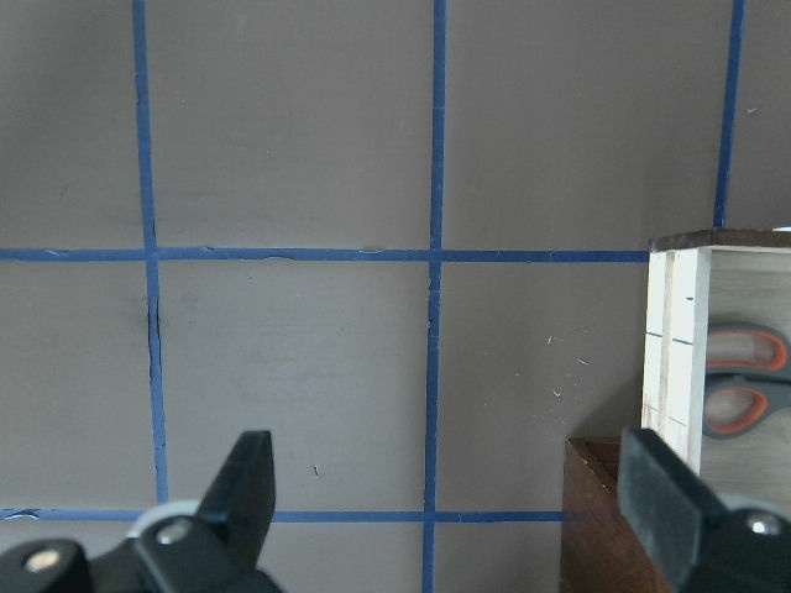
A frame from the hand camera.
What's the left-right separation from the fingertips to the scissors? Estimate: 21.0 cm right.
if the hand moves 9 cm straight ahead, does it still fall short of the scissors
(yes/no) Yes.
